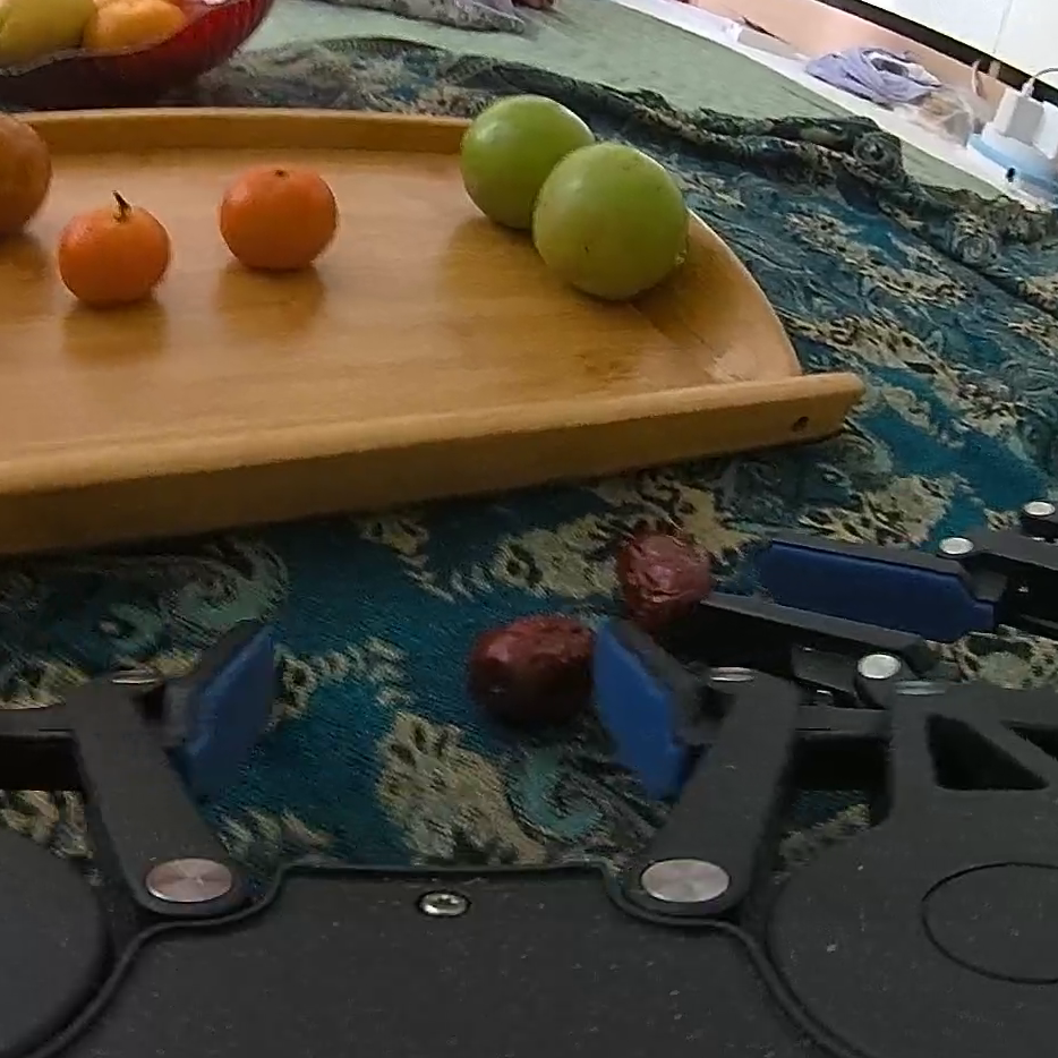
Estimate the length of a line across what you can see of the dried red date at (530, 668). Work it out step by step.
True size ≈ 2.2 cm
Edges: (530, 616), (530, 725)
Size in pixels = 725 − 616 = 109 px
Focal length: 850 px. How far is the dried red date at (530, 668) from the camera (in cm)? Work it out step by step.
Depth = focal length × true size ÷ size in pixels = 850 × 2.2 ÷ 109 = 17.2 cm
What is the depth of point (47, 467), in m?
0.164
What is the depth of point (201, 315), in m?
0.257
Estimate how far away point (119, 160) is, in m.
0.345
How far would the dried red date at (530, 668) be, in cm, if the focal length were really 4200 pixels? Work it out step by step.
Depth = focal length × true size ÷ size in pixels = 4200 × 2.2 ÷ 109 = 84.8 cm
